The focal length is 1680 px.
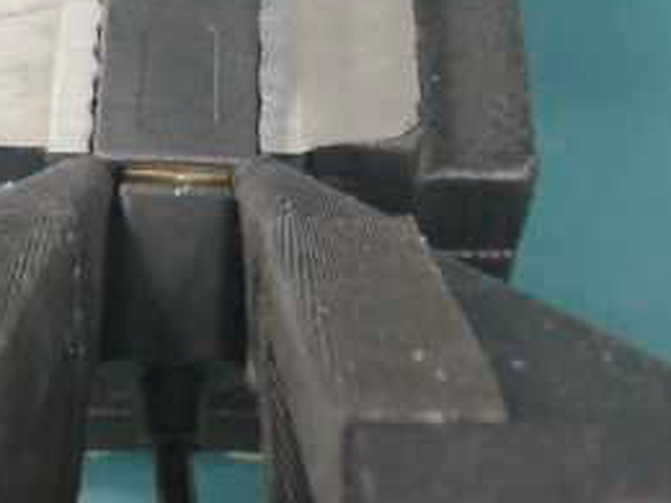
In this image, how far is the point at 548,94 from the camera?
25.8 cm

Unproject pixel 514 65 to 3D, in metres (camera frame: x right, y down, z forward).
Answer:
(0.020, -0.021, 0.195)

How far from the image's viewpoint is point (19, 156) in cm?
17.5

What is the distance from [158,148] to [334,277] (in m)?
0.061

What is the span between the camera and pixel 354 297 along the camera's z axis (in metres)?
0.113

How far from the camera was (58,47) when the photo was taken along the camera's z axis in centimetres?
18.1

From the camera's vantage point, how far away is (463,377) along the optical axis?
9.8 cm

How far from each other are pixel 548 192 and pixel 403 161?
0.232ft

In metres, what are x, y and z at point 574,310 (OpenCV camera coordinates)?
(0.032, 0.008, 0.234)

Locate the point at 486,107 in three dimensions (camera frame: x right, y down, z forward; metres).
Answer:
(0.017, -0.016, 0.191)

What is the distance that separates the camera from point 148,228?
0.165 meters

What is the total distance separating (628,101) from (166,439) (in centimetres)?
11.3

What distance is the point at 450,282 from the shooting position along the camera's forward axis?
11.6cm

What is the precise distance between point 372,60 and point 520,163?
0.020 m

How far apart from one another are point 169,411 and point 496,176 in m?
0.045

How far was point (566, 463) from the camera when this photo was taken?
0.088 m

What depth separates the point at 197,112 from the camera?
178 millimetres

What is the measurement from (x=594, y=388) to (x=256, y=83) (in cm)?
9.1
